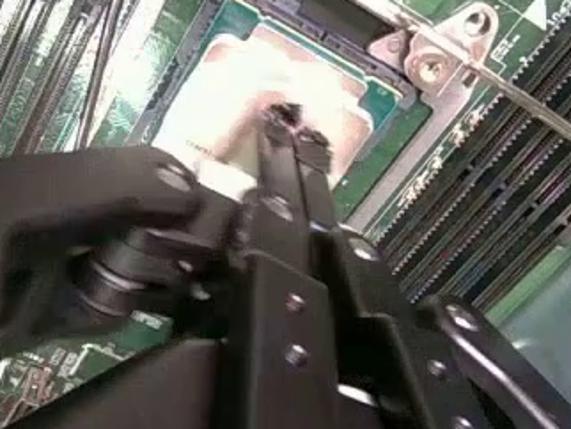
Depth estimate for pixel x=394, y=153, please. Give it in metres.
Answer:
0.171 m
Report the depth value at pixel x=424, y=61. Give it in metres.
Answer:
0.153 m
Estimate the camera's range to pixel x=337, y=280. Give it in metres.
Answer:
0.118 m
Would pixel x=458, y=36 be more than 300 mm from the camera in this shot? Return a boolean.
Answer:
false
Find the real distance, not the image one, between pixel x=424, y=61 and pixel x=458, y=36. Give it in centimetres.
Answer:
1.0 cm
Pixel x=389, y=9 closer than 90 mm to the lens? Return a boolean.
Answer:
false
